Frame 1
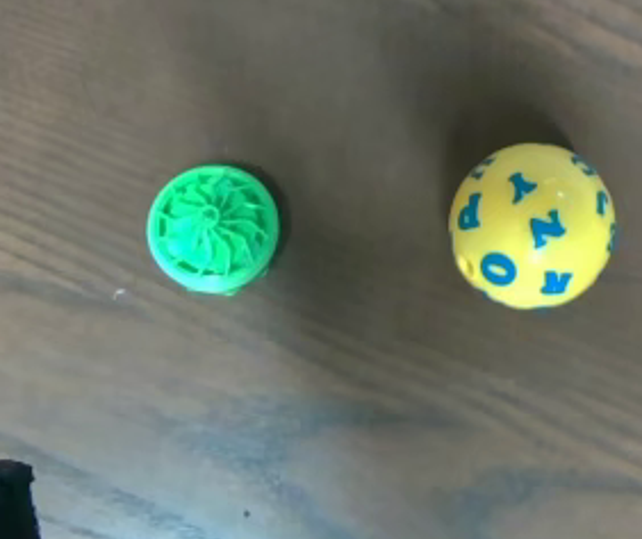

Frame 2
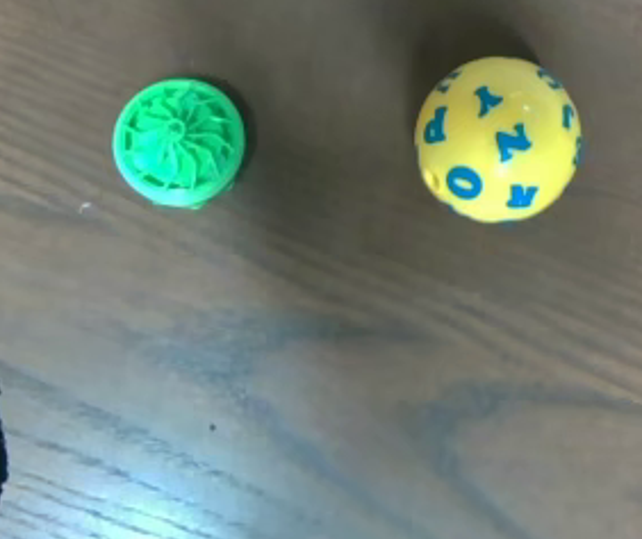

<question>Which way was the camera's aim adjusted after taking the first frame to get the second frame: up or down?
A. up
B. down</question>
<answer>B</answer>
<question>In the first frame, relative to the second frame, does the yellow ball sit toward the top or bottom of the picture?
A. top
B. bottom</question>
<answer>B</answer>
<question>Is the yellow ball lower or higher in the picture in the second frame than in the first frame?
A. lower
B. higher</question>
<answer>B</answer>
